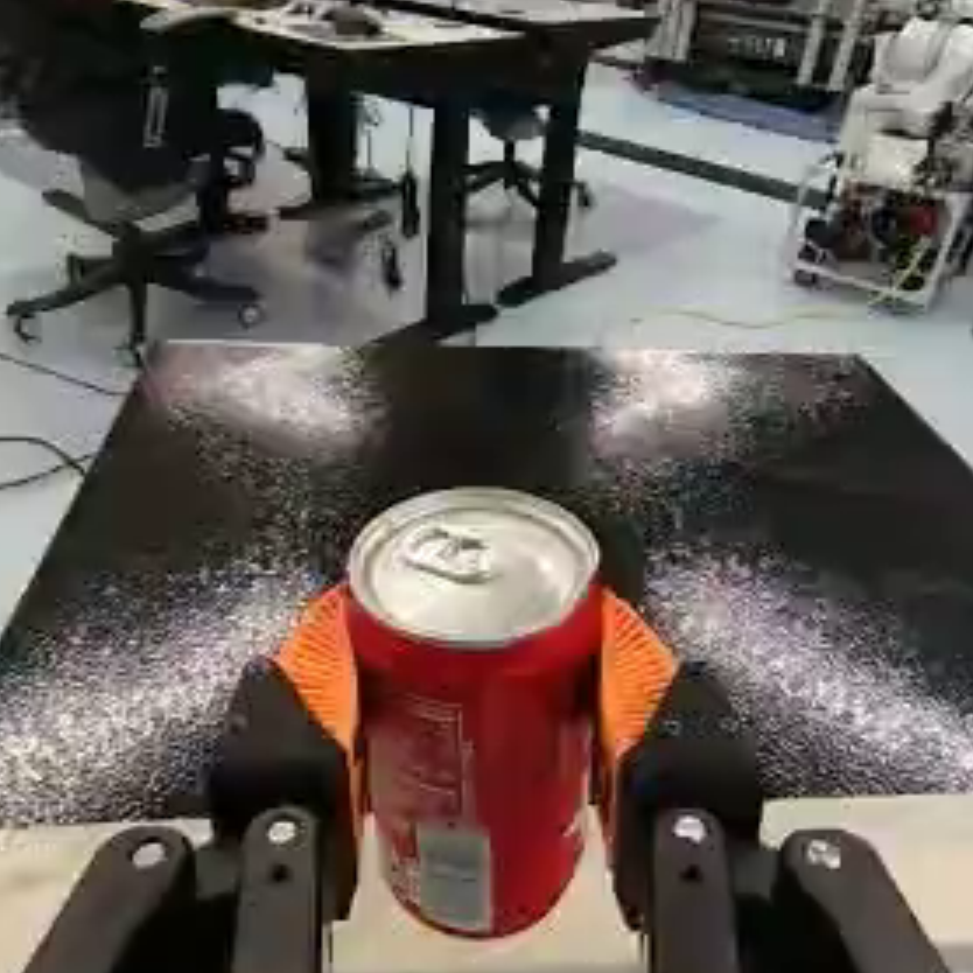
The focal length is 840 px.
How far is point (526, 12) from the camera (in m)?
2.17
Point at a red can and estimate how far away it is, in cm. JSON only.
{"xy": [474, 617], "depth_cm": 16.8}
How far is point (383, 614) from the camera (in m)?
0.17
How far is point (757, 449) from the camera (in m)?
0.47
